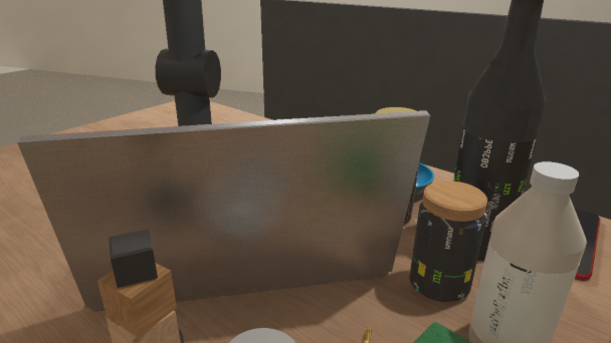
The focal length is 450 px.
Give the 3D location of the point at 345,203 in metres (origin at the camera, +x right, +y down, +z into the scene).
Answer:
(0.037, 0.030, 0.420)

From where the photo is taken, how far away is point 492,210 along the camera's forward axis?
49.9cm

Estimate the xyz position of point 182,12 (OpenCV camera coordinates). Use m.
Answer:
(-0.167, -0.216, 0.604)

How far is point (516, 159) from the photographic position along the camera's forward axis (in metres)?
0.47

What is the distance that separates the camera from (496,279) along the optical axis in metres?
0.37

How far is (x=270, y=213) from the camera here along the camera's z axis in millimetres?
409

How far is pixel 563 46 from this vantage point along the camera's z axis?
2.695 ft

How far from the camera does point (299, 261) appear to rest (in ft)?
1.50

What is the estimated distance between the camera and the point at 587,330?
0.43 m

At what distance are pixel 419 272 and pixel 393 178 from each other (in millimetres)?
116

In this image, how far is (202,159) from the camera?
1.182 ft

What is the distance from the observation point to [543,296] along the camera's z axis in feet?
1.15

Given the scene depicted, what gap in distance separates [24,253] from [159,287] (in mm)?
349

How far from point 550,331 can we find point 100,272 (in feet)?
1.31

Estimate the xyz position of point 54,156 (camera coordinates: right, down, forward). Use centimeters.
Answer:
(-19.0, -1.1, 33.3)
